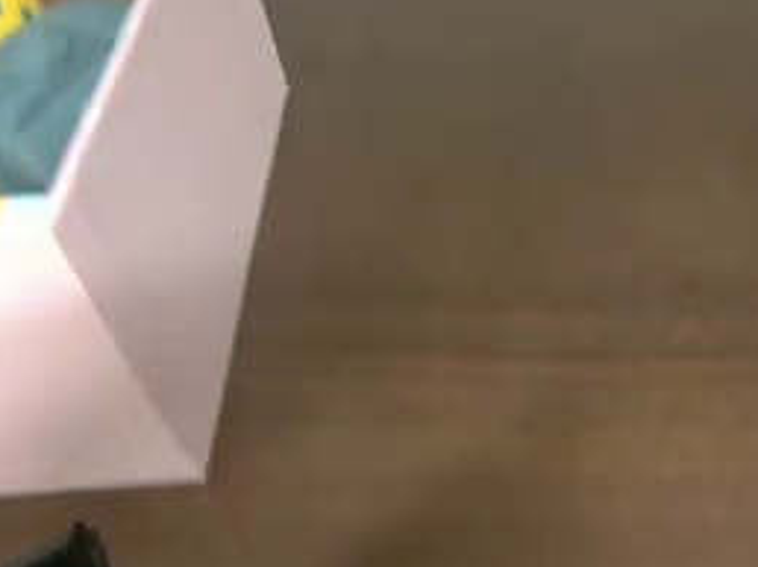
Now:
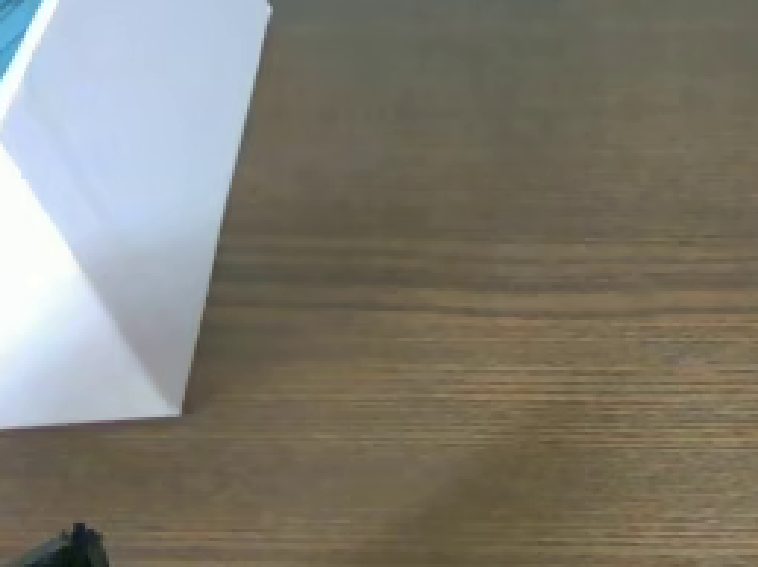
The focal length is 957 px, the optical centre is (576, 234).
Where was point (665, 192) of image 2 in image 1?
[662, 266]
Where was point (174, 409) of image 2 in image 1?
[200, 474]
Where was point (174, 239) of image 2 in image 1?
[195, 302]
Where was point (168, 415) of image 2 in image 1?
[195, 480]
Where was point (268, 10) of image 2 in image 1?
[286, 88]
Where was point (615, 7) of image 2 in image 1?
[615, 85]
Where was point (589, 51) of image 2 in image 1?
[590, 128]
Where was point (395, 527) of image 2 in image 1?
out of view
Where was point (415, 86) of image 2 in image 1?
[425, 161]
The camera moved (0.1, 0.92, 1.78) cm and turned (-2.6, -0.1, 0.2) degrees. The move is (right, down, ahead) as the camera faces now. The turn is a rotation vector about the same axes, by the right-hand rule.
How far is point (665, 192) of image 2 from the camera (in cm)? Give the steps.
In image 1: (662, 266)
Lens distortion: small
With the camera's turn undone = (662, 266) rotated by (2.6, 0.1, -0.2) degrees = (664, 222)
Parallax in y = 222 - 192 = 30 px
Pixels from centre = 222 - 234 = -12 px
Depth = (focal length * move down - pixels from centre * move ahead) / parallax = (957 * 0.92 - (-12) * 1.78) / 30 = (880.44 - (-21.36)) / 30 = 901.8 / 30 = 30.1 cm
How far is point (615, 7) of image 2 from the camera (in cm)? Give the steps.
In image 1: (615, 85)
Lens distortion: small
With the camera's turn undone = (615, 85) rotated by (2.6, 0.1, -0.2) degrees = (616, 40)
Parallax in y = 40 - 7 = 33 px
Pixels from centre = 40 - 234 = -194 px
Depth = (focal length * move down - pixels from centre * move ahead) / parallax = (957 * 0.92 - (-194) * 1.78) / 33 = (880.44 - (-345.32)) / 33 = 1225.76 / 33 = 37.1 cm
